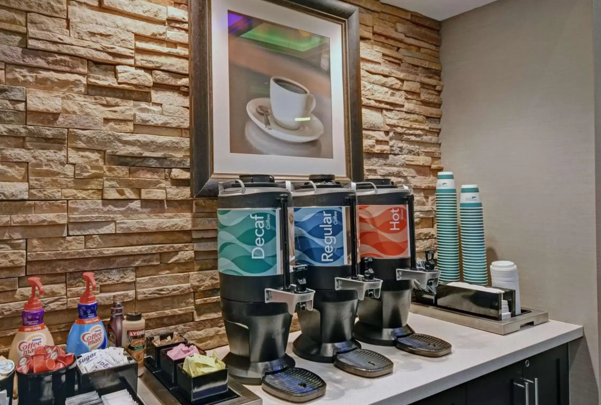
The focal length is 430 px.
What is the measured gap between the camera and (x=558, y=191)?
1877 millimetres

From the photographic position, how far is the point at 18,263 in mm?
1086

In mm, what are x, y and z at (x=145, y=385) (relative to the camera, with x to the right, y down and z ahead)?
(-396, 468, 1074)

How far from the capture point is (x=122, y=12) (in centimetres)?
127

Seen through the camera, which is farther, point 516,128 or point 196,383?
point 516,128

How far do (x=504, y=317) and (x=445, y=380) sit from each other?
1.91 ft

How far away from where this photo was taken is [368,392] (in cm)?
112

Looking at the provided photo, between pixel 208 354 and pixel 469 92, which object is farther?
pixel 469 92

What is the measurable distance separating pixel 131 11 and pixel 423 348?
4.53ft

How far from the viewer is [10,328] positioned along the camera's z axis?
42.5 inches

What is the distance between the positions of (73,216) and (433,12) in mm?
1918

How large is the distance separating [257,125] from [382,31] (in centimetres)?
88

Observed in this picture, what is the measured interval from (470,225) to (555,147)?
46 cm

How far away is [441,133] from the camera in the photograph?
2328 millimetres

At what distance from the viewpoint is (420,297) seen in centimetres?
198

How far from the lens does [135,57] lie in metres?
1.30

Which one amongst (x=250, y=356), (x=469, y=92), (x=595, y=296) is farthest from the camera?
(x=469, y=92)

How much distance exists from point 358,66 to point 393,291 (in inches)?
38.1

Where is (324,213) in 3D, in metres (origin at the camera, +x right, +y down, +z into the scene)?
(0.07, 0.03, 1.32)

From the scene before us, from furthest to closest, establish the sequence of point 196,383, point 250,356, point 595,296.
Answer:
point 595,296, point 250,356, point 196,383

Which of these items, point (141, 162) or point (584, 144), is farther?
point (584, 144)

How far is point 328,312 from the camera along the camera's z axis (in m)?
1.34

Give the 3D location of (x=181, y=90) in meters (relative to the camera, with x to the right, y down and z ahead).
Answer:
(-0.39, -0.37, 1.40)
